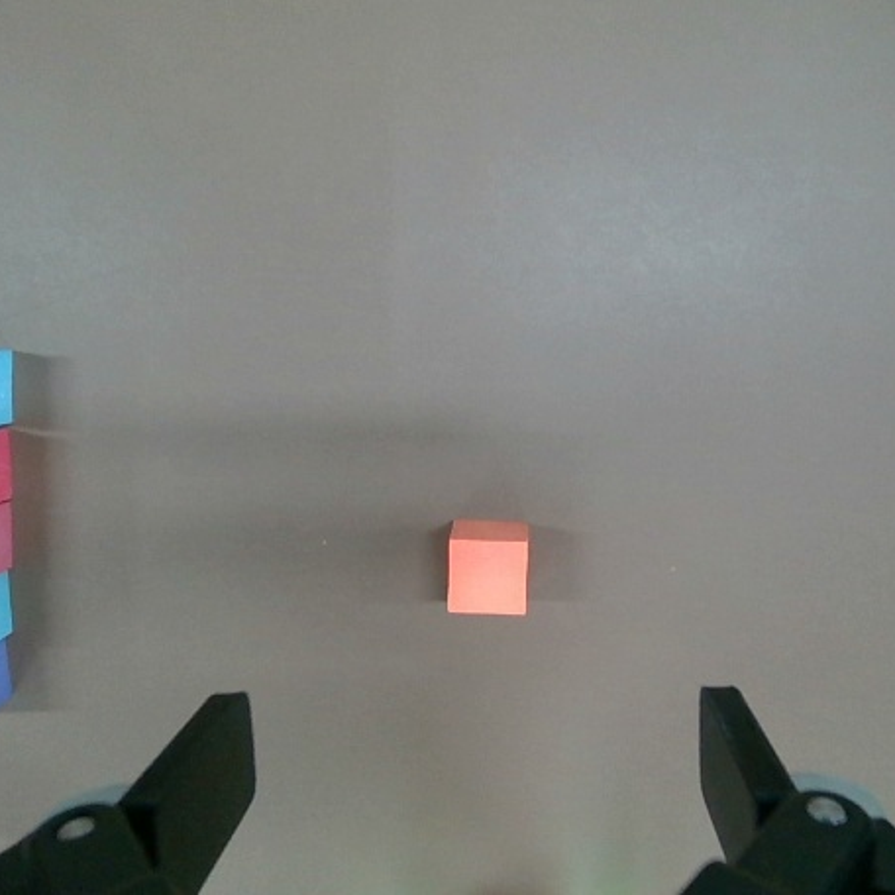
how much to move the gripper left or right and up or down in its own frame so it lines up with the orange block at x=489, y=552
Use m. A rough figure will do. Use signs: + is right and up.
[-0.01, -0.09]
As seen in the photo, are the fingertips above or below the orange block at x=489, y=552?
below
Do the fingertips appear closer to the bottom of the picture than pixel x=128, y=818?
no
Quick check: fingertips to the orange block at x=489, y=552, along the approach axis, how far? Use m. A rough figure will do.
0.42
